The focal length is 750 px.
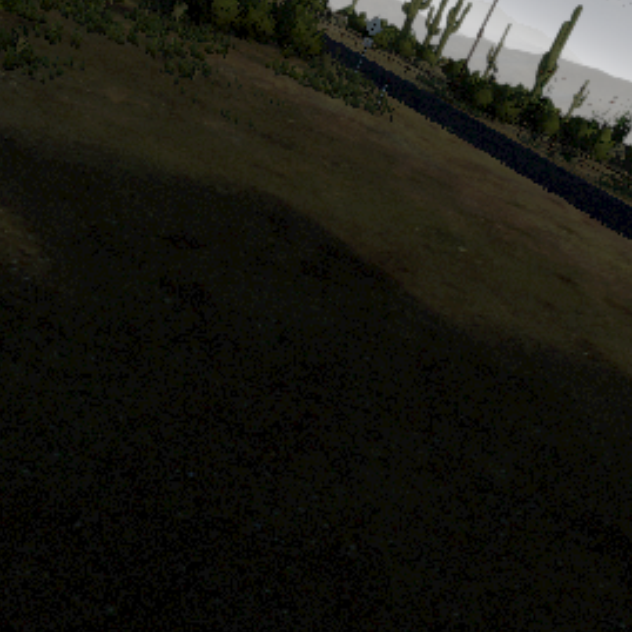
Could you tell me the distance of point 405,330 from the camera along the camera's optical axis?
9.92m

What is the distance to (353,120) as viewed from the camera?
24.7m

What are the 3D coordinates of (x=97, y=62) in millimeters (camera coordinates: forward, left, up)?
(18247, 5040, 5652)

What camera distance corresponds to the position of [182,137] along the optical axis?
1482 centimetres

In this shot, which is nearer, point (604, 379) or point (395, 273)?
point (604, 379)

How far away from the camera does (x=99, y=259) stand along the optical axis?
8144 millimetres

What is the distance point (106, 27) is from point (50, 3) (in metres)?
3.19

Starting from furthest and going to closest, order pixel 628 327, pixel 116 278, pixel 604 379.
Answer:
pixel 628 327 → pixel 604 379 → pixel 116 278

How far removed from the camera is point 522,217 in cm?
2085

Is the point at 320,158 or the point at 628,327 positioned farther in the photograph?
the point at 320,158

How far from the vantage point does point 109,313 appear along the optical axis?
7.11 m

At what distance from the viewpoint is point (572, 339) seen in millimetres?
12463

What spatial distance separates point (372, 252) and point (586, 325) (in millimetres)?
4125

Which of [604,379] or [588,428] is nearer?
[588,428]

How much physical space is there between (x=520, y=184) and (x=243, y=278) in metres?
18.8

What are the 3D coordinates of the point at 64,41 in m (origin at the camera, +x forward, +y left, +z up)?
(18.90, 5.98, 6.33)

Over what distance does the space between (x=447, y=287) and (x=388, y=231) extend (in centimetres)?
232

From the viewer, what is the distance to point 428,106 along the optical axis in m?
37.6

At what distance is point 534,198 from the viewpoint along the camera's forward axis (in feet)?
80.8

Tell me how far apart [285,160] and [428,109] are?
70.5 ft

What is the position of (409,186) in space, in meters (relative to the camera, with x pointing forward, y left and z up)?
(18.92, -2.22, 2.96)

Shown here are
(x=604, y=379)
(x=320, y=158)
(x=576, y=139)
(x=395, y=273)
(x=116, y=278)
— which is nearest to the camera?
(x=116, y=278)

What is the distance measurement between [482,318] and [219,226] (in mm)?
4160
